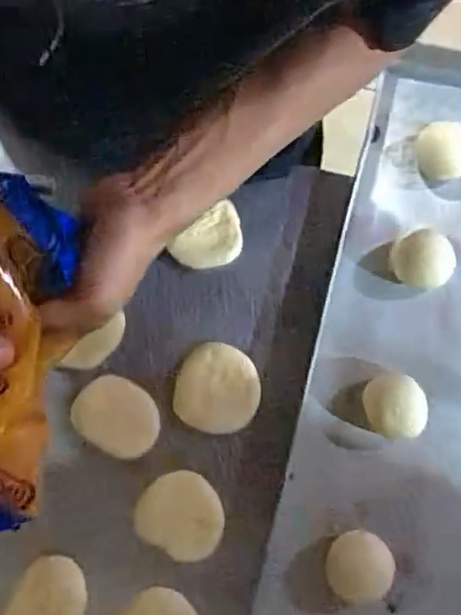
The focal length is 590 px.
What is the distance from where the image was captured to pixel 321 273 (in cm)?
54.8

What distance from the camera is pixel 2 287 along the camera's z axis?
13.45 inches

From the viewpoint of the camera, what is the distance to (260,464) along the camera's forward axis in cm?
52.3

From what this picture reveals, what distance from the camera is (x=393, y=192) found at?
58.0cm

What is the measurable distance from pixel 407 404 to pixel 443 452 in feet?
0.20

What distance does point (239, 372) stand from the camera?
53.8 cm

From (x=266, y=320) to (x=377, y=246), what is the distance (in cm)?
12.9

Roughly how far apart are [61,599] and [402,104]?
559mm

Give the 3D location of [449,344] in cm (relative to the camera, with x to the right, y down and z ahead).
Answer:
(20.5, 3.4, 54.5)

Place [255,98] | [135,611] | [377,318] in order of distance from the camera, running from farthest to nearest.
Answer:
[377,318] > [135,611] > [255,98]

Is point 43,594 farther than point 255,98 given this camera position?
Yes

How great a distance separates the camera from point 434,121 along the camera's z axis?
0.59m

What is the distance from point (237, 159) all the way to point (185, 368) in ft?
0.76

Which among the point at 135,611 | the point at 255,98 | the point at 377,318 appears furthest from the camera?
the point at 377,318

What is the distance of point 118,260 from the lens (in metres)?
0.35

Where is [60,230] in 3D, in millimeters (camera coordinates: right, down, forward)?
(-102, -46, 361)

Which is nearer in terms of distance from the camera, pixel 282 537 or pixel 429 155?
pixel 282 537

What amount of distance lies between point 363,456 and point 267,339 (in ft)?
0.44

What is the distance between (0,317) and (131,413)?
0.21 meters

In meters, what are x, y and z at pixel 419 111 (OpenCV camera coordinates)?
(0.194, -0.202, 0.598)

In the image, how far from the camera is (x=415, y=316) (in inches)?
21.66

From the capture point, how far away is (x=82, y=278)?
354mm

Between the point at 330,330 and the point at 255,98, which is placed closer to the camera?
the point at 255,98
